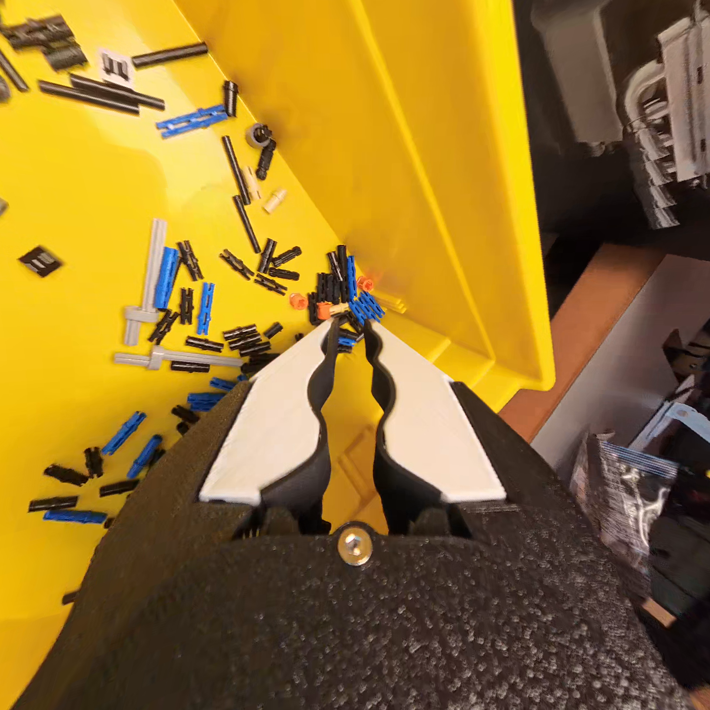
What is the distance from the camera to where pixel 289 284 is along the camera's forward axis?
0.502 ft

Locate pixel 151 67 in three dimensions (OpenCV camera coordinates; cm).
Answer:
(-6.6, -9.3, 9.7)

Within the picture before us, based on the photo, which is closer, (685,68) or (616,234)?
(685,68)

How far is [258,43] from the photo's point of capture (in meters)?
0.08

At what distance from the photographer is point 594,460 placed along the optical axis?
26.7cm

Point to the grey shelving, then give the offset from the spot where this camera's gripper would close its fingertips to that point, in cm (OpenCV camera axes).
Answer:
(669, 115), offset (10.9, -6.8, -5.0)

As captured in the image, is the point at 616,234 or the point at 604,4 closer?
the point at 604,4

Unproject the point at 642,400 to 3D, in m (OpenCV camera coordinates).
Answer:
(0.340, 0.054, 0.352)

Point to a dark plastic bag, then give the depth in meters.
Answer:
(622,495), 0.250 meters

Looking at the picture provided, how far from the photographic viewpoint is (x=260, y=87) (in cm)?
9.8

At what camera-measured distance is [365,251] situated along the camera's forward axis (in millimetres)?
147

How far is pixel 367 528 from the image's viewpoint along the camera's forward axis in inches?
2.31

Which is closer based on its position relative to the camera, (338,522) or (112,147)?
(112,147)

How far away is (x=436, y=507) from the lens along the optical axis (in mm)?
63

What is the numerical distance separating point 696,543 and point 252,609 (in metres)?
6.81

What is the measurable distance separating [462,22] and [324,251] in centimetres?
11.2

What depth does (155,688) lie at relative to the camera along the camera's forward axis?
0.04 meters

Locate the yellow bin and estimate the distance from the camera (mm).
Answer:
[422, 191], 85 mm

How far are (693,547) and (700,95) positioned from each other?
6.78 metres

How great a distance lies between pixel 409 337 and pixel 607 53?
0.13m

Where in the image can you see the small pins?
(338,295)
